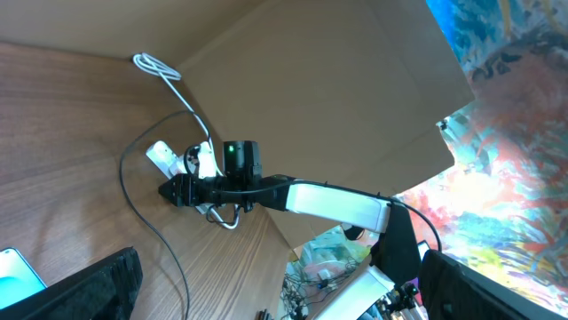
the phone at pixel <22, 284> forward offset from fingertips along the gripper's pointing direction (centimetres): 16.1
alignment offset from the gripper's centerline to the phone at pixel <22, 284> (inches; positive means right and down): (-11.9, 7.9)
